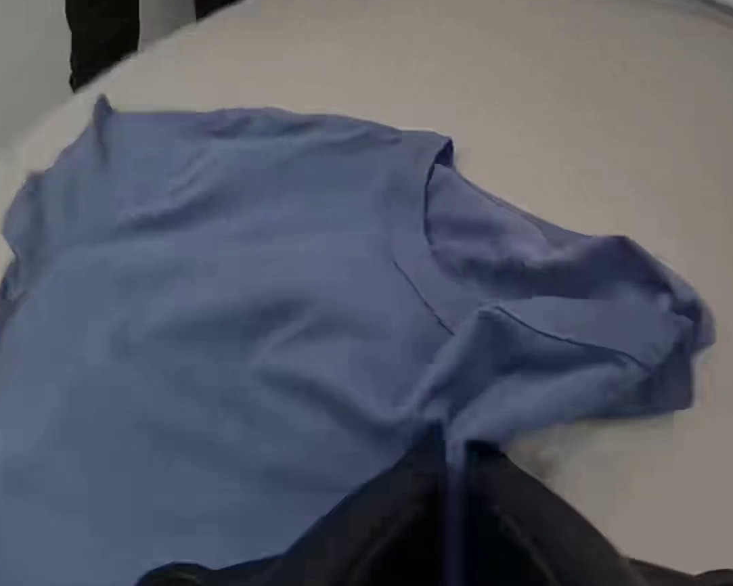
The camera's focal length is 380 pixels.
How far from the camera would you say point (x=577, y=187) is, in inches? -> 7.1 in.
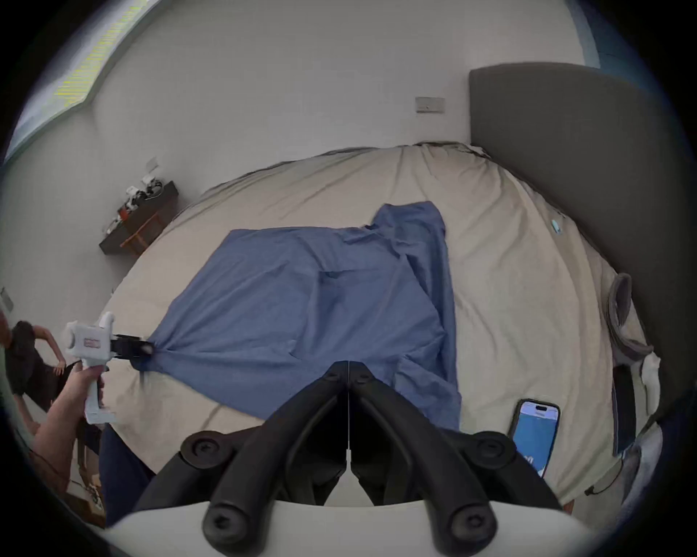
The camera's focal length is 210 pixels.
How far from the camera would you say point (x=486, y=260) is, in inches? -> 13.5 in.
